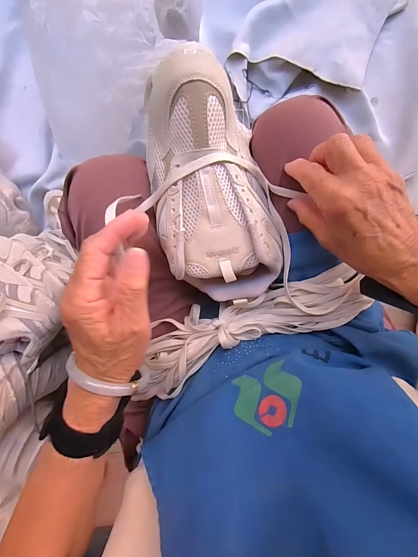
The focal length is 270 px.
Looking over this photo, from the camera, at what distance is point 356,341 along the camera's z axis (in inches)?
12.39

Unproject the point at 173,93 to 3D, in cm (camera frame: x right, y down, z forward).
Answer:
(-2.9, -15.4, 22.4)

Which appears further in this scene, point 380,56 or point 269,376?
point 380,56

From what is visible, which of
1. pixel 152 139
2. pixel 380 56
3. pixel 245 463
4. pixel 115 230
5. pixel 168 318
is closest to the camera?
pixel 115 230

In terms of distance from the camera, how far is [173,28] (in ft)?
1.762

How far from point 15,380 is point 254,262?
1.592 feet

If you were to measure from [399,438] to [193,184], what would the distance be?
24.8 cm

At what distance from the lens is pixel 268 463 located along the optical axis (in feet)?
0.694

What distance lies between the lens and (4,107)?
0.672 meters

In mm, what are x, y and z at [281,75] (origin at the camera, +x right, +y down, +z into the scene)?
(175, -491, 645)

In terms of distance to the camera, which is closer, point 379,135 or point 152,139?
point 152,139

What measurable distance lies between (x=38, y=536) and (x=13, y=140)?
831mm

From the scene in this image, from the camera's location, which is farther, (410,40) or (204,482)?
(410,40)

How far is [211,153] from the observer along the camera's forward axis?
0.788 feet

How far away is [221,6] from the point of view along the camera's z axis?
0.634 meters

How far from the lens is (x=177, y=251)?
0.250 meters

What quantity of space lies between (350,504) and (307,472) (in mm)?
31

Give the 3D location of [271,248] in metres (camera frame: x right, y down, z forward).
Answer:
(0.061, -0.030, 0.265)

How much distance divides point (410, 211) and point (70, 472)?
33.7 centimetres

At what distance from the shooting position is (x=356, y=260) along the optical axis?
22.5 centimetres

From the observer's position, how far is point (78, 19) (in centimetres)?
32.3

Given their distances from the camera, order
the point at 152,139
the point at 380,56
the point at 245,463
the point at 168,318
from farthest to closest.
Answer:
1. the point at 380,56
2. the point at 168,318
3. the point at 152,139
4. the point at 245,463

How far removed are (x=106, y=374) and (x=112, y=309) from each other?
5.0cm
